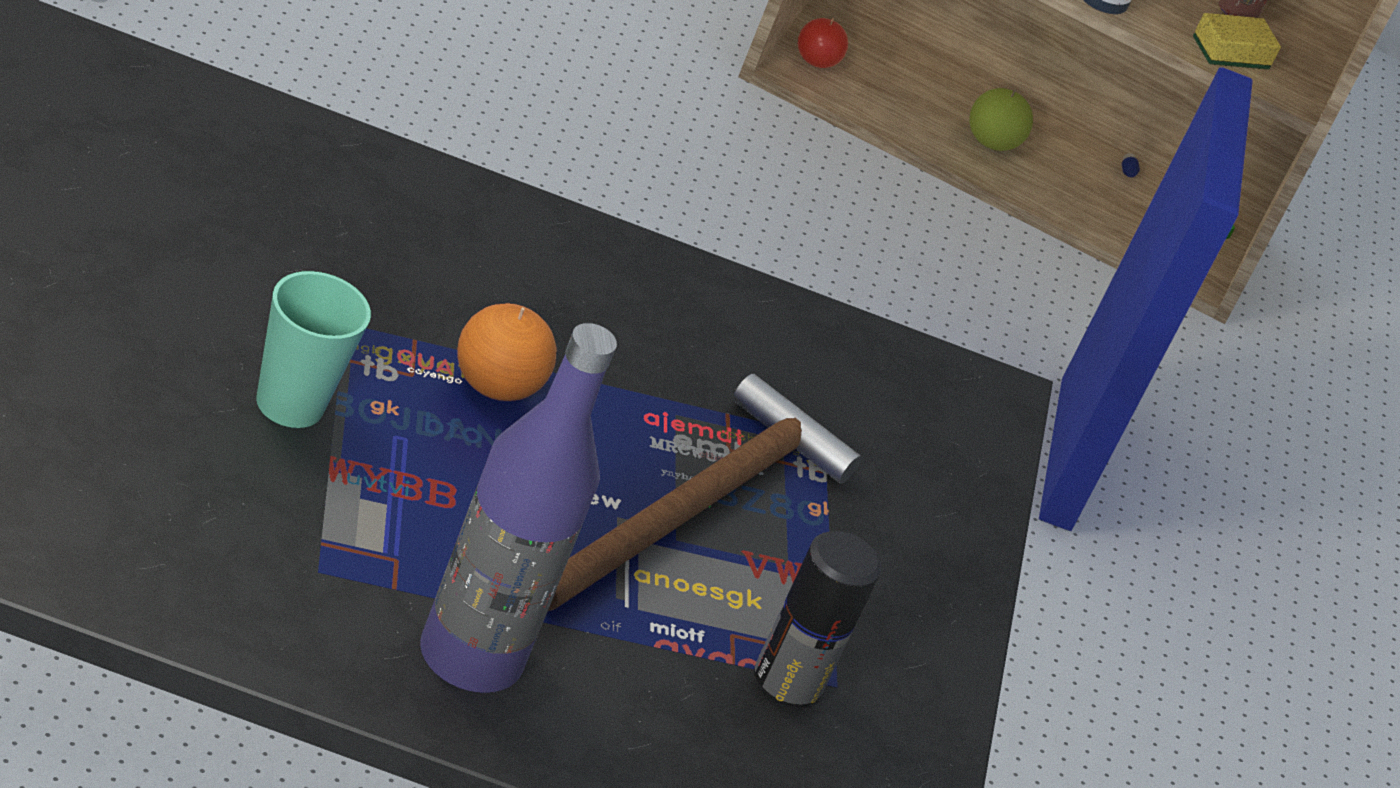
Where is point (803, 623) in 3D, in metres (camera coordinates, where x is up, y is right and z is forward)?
(-0.162, 0.073, 2.503)

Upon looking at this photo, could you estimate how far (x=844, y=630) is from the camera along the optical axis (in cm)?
250.8

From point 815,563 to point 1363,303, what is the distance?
7.301 feet

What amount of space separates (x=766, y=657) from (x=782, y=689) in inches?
1.01

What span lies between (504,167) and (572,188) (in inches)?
3.33

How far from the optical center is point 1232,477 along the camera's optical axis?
419.0cm

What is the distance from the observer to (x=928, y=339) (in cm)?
293.4

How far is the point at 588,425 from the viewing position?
7.706 feet

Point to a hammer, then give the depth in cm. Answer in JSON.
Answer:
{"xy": [713, 483], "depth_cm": 267.4}

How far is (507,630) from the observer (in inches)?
95.68

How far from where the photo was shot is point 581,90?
4.361 m

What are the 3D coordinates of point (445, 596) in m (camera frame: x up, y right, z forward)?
(-0.140, -0.175, 2.440)

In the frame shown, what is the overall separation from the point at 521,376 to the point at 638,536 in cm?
16.0

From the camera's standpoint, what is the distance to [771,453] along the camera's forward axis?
2727mm

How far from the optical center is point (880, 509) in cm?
275.2

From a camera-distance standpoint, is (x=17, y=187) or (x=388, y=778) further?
(x=388, y=778)

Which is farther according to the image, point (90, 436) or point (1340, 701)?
point (1340, 701)

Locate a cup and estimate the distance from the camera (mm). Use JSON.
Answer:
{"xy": [308, 345], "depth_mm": 2548}

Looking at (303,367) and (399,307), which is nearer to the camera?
(303,367)
